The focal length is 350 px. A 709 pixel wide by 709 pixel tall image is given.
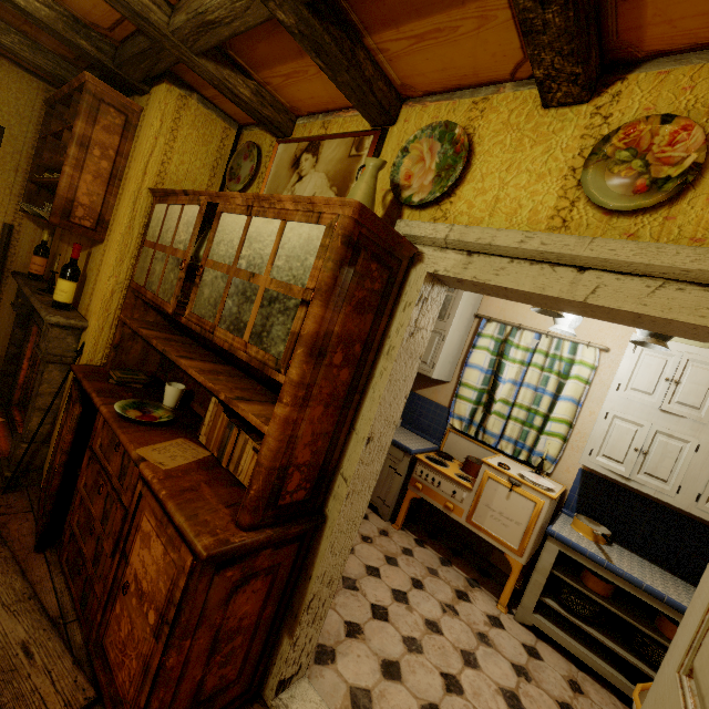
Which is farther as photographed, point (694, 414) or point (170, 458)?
point (694, 414)

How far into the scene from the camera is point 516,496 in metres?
2.96

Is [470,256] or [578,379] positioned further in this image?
[578,379]

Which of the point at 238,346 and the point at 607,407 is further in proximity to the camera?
the point at 607,407

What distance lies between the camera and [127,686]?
4.50ft

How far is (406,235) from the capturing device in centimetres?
153

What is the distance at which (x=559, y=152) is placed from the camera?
1260 millimetres

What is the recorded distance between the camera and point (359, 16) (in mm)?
1353

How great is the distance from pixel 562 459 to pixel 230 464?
121 inches

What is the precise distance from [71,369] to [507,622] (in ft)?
12.1

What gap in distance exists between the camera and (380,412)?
1.56 meters

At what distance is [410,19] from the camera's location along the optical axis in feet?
4.24

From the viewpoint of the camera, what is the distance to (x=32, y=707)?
4.42 ft

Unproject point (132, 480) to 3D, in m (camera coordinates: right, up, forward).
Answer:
(-1.01, -0.57, 1.61)

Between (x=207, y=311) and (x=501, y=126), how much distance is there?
4.89 ft

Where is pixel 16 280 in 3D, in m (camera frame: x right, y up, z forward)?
(-2.91, 0.63, 3.05)

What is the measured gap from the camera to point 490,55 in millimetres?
1326

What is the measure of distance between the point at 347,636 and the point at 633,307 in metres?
2.35

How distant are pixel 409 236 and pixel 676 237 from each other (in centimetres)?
87

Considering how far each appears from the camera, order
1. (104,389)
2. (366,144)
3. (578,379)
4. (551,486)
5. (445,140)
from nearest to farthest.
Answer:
(445,140) < (366,144) < (104,389) < (551,486) < (578,379)

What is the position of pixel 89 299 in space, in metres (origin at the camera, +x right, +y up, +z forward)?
(-1.84, 0.38, 2.46)

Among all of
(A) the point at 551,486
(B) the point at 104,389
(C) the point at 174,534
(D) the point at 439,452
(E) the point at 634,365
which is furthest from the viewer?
(D) the point at 439,452

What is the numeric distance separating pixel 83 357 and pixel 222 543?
6.20 ft
